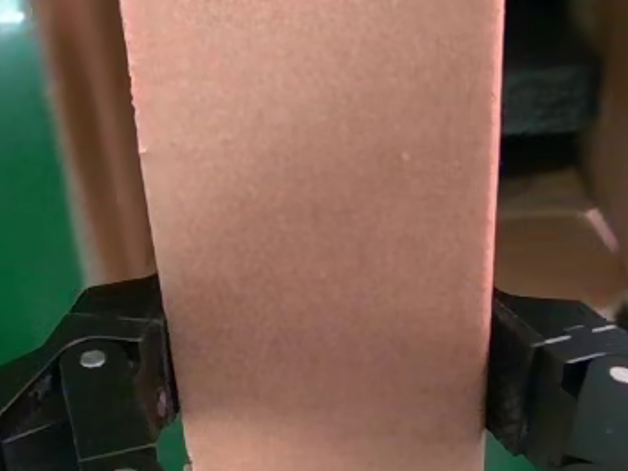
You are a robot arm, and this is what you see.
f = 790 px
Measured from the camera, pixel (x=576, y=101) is 0.481 metres away.
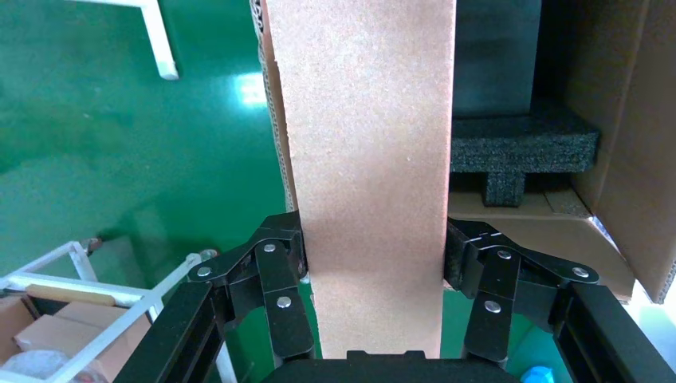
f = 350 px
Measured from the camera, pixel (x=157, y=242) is 2.063 metres away.
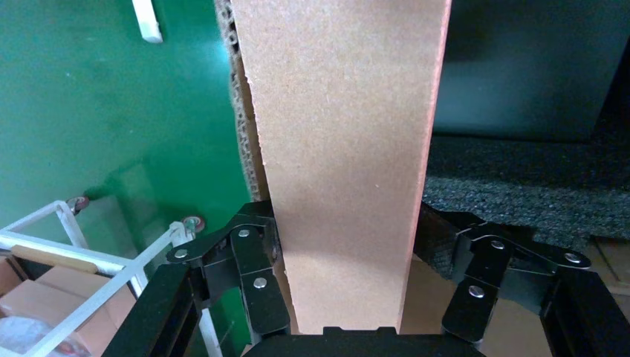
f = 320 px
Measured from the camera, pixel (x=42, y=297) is 1.137 metres away.
